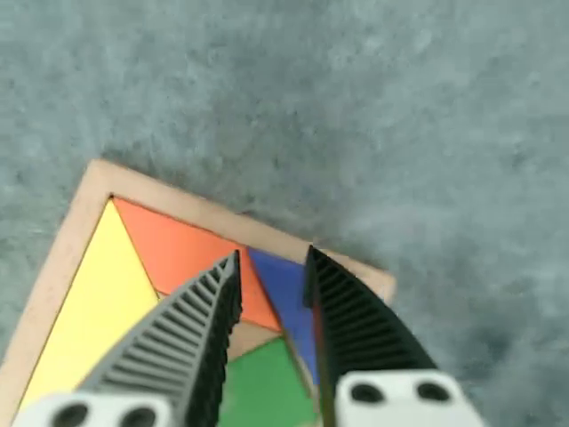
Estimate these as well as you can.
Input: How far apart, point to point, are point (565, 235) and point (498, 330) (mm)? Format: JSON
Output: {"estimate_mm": 54}
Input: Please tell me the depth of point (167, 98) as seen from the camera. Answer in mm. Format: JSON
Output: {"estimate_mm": 146}
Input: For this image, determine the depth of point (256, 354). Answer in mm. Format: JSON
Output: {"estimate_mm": 145}
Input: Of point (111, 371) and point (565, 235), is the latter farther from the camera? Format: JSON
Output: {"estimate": true}
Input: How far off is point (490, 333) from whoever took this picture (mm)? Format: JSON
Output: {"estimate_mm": 174}
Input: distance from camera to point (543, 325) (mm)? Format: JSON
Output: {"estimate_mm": 180}
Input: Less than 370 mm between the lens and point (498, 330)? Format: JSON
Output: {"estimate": true}
